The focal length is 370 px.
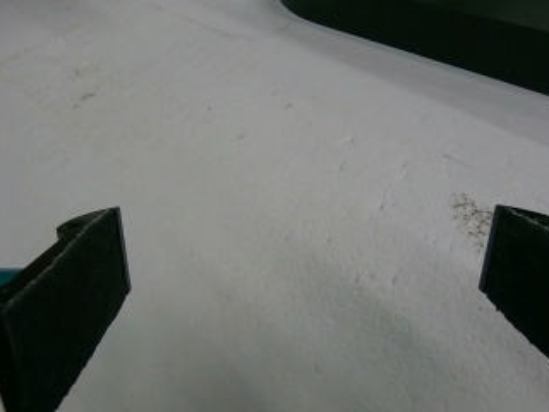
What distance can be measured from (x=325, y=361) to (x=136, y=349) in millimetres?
66

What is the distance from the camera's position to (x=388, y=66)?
219 mm

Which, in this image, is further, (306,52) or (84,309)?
(306,52)

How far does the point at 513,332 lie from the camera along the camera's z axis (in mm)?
124

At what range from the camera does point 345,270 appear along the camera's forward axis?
0.468 feet

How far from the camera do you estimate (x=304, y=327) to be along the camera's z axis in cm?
13.1

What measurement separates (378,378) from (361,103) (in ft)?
0.448

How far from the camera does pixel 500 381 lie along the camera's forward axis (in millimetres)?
116

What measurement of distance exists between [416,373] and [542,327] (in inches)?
2.00

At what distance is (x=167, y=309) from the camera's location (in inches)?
5.47

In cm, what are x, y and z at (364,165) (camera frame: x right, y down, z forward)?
(4.1, -1.9, 17.3)

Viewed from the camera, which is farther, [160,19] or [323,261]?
[160,19]

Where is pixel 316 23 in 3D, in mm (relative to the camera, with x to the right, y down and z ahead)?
(29, -125, 255)

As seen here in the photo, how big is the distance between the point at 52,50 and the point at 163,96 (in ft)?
0.397

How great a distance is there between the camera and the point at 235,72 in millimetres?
228

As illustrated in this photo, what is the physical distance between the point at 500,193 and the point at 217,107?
14.6 centimetres

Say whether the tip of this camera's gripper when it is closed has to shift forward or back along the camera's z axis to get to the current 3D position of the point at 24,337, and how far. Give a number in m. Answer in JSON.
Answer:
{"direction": "back", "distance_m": 0.056}

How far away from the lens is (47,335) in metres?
0.062

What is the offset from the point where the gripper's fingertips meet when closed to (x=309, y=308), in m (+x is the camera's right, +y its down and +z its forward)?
(0.007, 0.030, 0.022)

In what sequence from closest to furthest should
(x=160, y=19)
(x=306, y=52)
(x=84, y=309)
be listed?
1. (x=84, y=309)
2. (x=306, y=52)
3. (x=160, y=19)

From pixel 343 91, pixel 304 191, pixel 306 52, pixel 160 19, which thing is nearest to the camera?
pixel 304 191

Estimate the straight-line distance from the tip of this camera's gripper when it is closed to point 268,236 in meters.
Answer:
0.044

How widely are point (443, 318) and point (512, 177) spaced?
75 mm

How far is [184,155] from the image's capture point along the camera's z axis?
18.9cm

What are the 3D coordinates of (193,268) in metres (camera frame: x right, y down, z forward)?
(-0.033, 0.025, 0.149)

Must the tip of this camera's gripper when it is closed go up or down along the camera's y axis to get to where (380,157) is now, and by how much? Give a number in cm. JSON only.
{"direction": "up", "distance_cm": 2.9}
